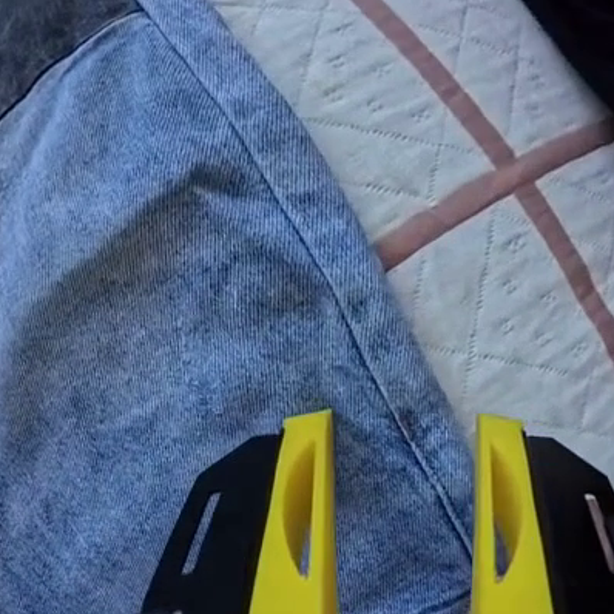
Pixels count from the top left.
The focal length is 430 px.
For this image, determine the depth of pixel column 284, row 227. In cm, please. A rough figure will do. -> The depth is 15 centimeters.
Can you measure pixel column 218, row 116 to pixel column 153, row 533, in cm? A rough figure will do. -> I'd say 14 centimeters.
How far away does pixel column 337, row 320 sit from the point where this was shot, in cm? A rough figure will do. -> Maybe 14 centimeters.
What depth would a depth sensor at the camera report for pixel column 275, row 270, in cm? A rough figure will do. -> 15 centimeters, roughly.
How far is pixel column 301, row 300 from me, looking through this camera, in cm? A rough figure will do. -> 14 centimeters.
Tell me how far into the scene pixel column 218, row 116 sits, measured from the camera. In cm, please. A rough figure will do. -> It's 15 centimeters away.
Distance of pixel column 153, row 533 from the lens, in cm? A rough figure will do. -> 13 centimeters from the camera.
